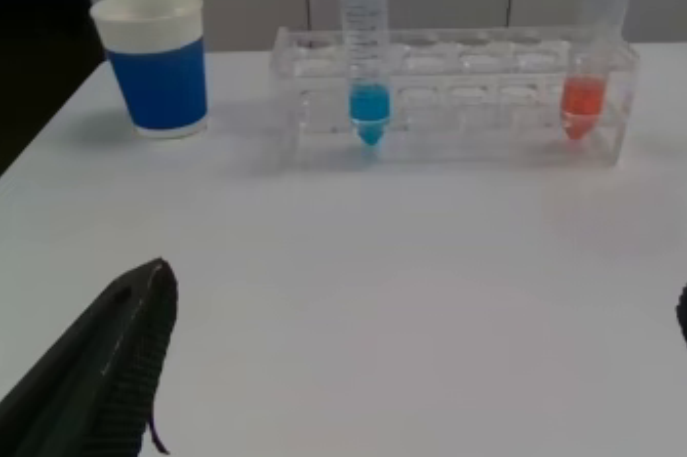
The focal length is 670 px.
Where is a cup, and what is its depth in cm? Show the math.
Location: (152, 72)
Opposite edges: (113, 65), (204, 61)
Apparent size = sqrt((204 - 113)^2 + (65 - 61)^2) = 91 px
True size: about 6.3 cm
Depth = focal length * true size / apparent size = 670 * 6.3 / 91 = 46.4 cm
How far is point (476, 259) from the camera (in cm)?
38.1
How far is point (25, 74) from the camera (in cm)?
267.5
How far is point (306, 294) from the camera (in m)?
0.362
